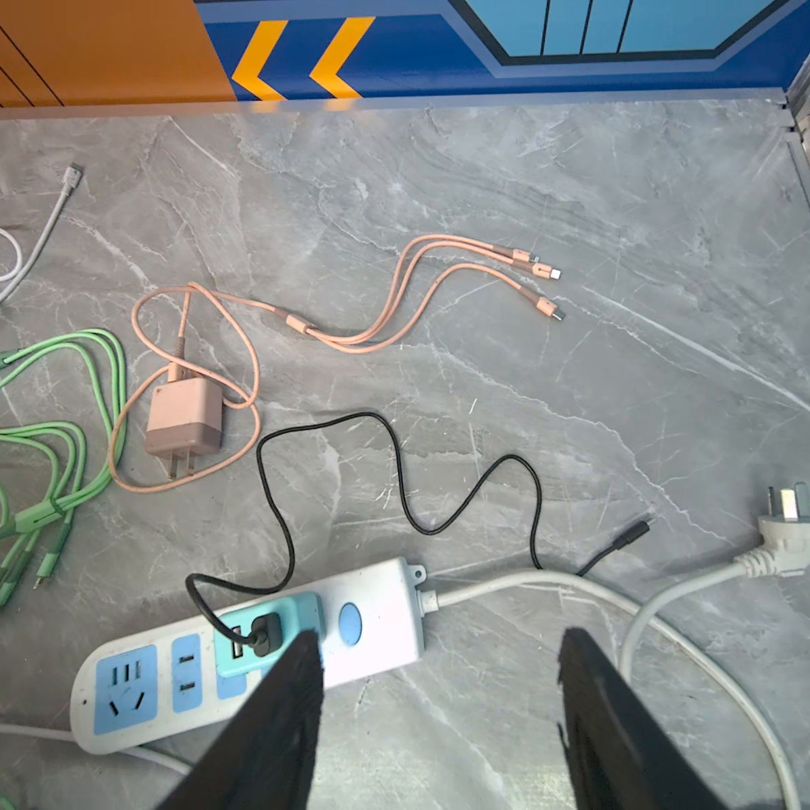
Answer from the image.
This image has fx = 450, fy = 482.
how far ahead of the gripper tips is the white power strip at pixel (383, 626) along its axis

Around 10.8 centimeters forward.

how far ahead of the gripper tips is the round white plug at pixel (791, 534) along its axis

Around 13.8 centimeters forward.

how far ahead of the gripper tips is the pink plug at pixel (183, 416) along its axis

Around 20.0 centimeters forward.

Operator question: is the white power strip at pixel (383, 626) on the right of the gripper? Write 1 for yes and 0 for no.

0

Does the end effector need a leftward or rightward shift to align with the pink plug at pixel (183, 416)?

Left!

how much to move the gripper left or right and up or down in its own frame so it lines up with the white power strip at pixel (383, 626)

To line the gripper up with the white power strip at pixel (383, 626) in its own frame, it should move 3.4 centimeters left and 13.0 centimeters down.

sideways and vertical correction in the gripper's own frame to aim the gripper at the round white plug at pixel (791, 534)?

To center the round white plug at pixel (791, 534) on the tool axis, the gripper moves 19.8 centimeters right and 9.4 centimeters down.

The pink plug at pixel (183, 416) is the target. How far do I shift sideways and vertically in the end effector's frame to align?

To center the pink plug at pixel (183, 416) on the tool axis, the gripper moves 17.3 centimeters left and 5.9 centimeters down.

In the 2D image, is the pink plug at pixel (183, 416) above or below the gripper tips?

In the 2D image, the pink plug at pixel (183, 416) is above the gripper tips.

